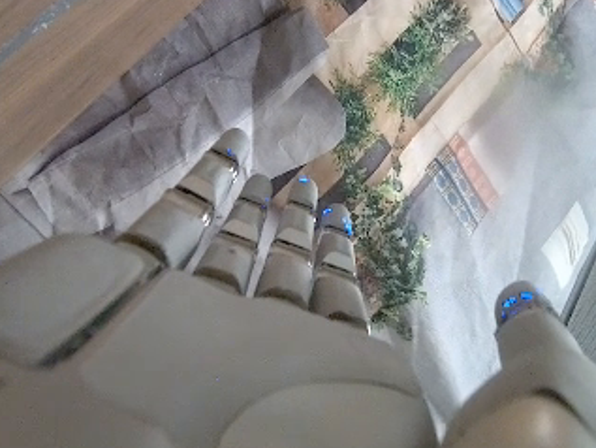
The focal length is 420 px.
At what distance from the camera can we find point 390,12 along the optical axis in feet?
2.169

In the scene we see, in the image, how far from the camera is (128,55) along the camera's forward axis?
0.481 metres

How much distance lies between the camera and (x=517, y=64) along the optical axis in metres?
0.762

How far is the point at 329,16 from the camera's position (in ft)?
2.021

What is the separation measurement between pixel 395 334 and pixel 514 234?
294 mm

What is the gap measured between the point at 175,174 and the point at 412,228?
37.1 centimetres

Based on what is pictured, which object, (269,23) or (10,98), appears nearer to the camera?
(10,98)

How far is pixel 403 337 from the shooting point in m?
0.689

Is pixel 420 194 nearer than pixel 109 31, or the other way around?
pixel 109 31

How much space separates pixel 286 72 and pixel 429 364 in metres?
0.487

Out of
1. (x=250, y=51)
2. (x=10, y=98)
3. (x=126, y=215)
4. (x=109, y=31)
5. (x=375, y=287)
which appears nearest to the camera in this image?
(x=10, y=98)

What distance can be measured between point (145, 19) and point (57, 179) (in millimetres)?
206

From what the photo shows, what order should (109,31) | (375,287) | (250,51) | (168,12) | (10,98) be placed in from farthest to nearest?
1. (375,287)
2. (250,51)
3. (168,12)
4. (109,31)
5. (10,98)

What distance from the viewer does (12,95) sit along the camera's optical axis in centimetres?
31.8

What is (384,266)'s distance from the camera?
65.5 cm

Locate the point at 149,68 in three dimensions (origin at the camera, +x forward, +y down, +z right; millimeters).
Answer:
(543, -186, -191)

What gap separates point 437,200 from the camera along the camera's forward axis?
0.696 m

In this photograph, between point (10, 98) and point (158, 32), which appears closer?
point (10, 98)

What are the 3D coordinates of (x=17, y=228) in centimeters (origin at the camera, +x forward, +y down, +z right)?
(49.2, 0.3, -31.5)

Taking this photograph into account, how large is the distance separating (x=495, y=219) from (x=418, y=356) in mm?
269

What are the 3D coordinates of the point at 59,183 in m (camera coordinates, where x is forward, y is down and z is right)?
(0.507, -0.045, -0.279)

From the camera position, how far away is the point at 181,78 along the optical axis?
1.830ft

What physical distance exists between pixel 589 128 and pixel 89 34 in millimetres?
902
